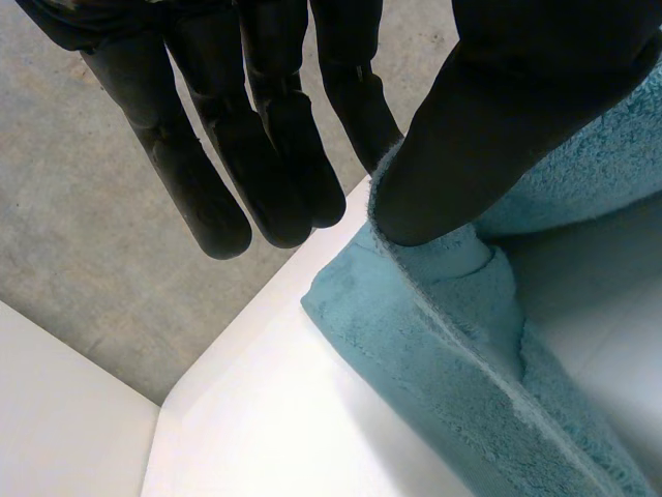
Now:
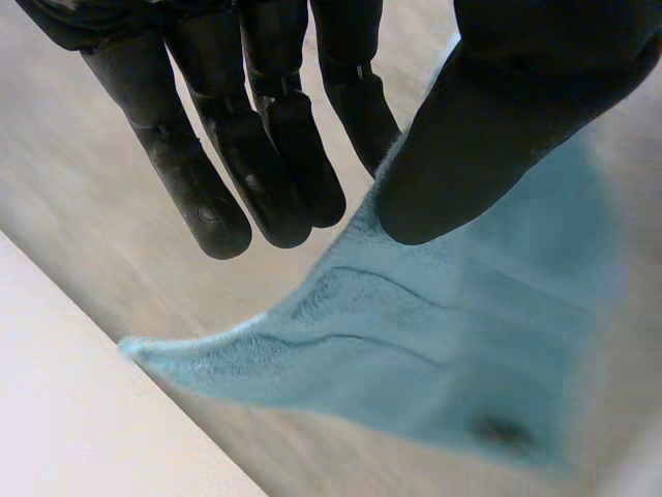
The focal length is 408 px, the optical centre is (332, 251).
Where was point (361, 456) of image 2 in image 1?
[168, 313]
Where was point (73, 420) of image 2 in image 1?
out of view
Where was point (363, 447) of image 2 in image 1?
[170, 305]
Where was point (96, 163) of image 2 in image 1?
out of view
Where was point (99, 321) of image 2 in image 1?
out of view
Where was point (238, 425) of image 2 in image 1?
[37, 284]
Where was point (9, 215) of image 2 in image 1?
out of view
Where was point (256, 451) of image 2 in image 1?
[58, 310]
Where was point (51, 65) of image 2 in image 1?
out of view
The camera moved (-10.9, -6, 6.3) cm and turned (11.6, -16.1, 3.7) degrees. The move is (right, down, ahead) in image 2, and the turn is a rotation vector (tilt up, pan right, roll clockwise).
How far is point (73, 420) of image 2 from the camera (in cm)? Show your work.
In image 1: out of view, so can't triangulate
Depth by eye ≈ 55.7 cm
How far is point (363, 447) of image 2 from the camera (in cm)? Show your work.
In image 1: (170, 305)
Lens distortion: small
Corrected for the turn = (170, 305) rotated by (-11.6, 16.1, -3.7) degrees = (294, 393)
Parallax in x = 294 − 363 = -69 px
Pixels from centre = 294 − 332 = -38 px
Depth = (focal length × move right − pixels from centre × move ahead) ÷ parallax = (408 × (-10.9) − (-38) × 6.3) ÷ (-69) = (-4447.2 − (-239.4)) ÷ (-69) = -4207.8 ÷ (-69) = 61.0 cm
